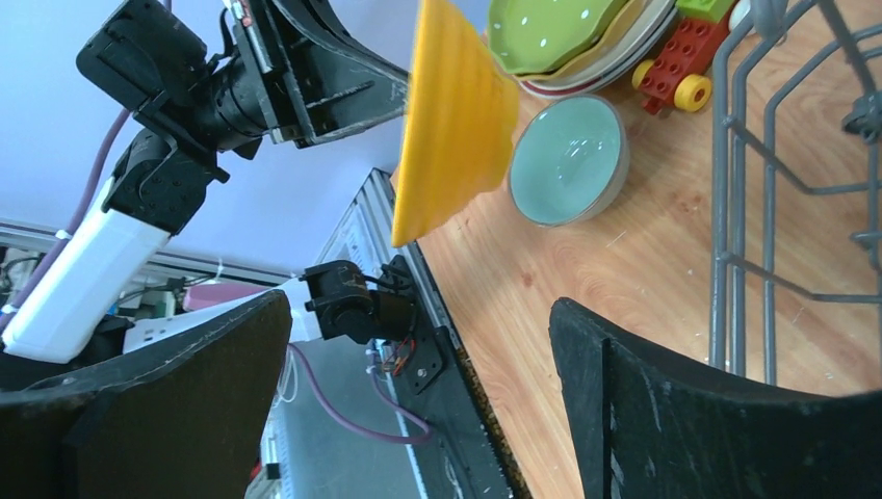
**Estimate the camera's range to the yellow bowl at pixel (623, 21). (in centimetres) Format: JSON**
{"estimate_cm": 36.9}

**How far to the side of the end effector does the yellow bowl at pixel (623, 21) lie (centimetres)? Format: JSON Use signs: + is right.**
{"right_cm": 16.1}

